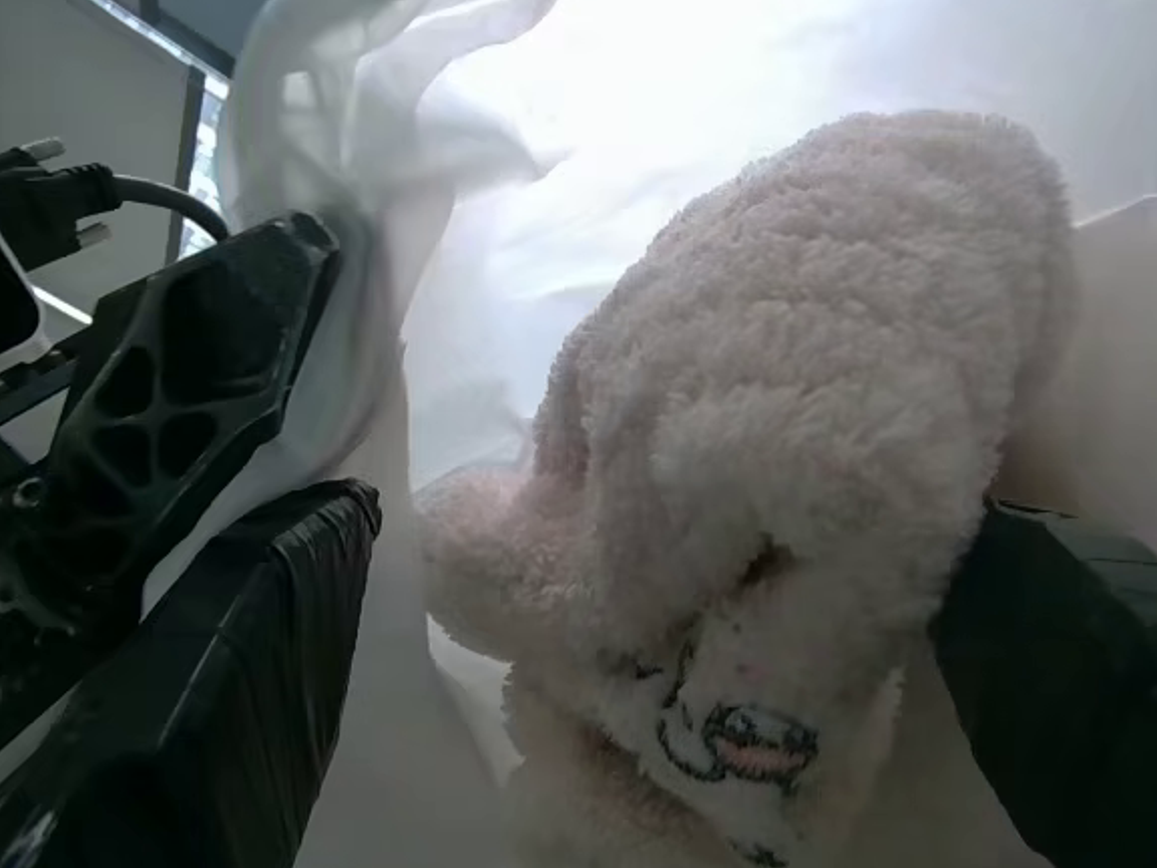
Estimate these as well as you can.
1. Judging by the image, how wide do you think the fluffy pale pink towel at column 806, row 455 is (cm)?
~5.3 cm
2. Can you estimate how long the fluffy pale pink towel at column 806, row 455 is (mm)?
~98 mm
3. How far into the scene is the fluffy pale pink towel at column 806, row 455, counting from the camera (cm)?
~7.0 cm
